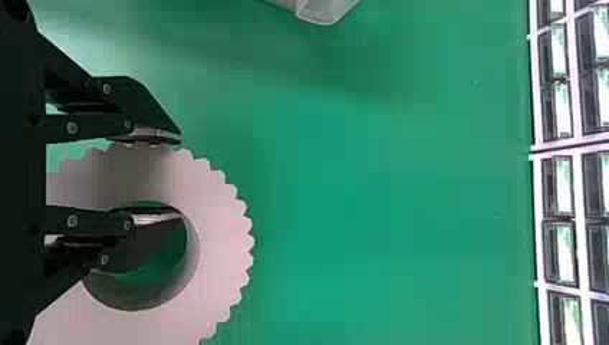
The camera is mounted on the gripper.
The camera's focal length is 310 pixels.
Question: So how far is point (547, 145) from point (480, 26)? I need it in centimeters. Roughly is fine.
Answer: ~17 cm

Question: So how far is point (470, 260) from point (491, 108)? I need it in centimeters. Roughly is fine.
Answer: ~19 cm

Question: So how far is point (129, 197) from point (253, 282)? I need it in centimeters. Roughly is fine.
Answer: ~12 cm

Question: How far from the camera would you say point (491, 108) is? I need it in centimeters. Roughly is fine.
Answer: Its depth is about 38 cm.

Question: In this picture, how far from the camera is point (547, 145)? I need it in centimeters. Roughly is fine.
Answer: The depth is 39 cm.

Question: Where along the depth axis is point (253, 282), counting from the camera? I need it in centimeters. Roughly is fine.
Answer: Approximately 24 cm.

